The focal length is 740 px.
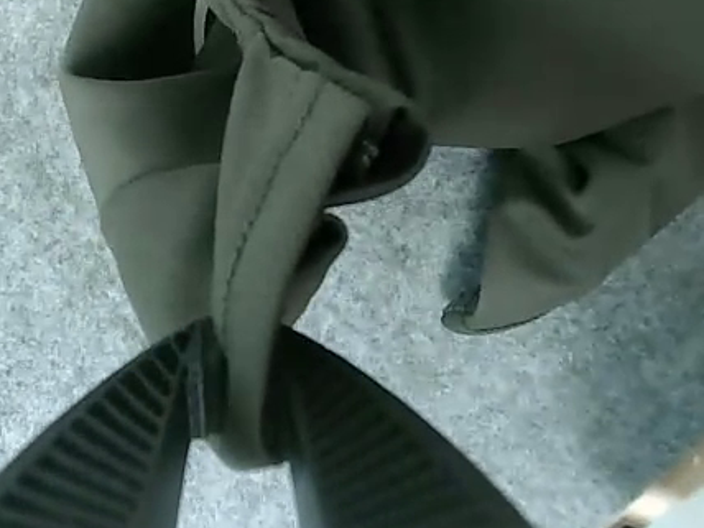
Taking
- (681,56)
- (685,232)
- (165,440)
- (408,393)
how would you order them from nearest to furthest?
(165,440)
(681,56)
(685,232)
(408,393)

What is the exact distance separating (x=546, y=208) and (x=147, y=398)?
127 millimetres

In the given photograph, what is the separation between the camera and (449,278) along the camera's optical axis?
23.5 centimetres

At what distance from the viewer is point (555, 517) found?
245 millimetres

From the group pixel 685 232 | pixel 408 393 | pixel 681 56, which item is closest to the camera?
pixel 681 56

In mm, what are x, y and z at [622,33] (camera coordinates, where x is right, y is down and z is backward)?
(65, -56, -185)

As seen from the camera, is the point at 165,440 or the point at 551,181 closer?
the point at 165,440

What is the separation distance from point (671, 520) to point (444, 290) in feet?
0.319

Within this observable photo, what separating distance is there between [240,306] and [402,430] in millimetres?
32

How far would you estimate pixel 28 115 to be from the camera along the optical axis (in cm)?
24.4

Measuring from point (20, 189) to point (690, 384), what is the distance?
0.734 ft

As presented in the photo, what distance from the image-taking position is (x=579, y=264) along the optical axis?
19.9 cm

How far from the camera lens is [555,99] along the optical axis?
0.627 feet

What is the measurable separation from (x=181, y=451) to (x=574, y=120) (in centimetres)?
13.2

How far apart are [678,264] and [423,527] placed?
164mm

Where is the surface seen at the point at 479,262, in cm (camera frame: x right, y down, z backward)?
(3.9, -0.1, -23.2)

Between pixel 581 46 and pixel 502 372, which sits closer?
pixel 581 46

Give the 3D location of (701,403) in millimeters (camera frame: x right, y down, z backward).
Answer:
(102, 40, -233)

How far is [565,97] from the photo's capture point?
0.191 m

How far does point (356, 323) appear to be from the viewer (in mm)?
243

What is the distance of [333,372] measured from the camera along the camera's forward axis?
117mm

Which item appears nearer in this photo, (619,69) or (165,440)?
(165,440)

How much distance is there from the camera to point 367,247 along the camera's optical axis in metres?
0.237
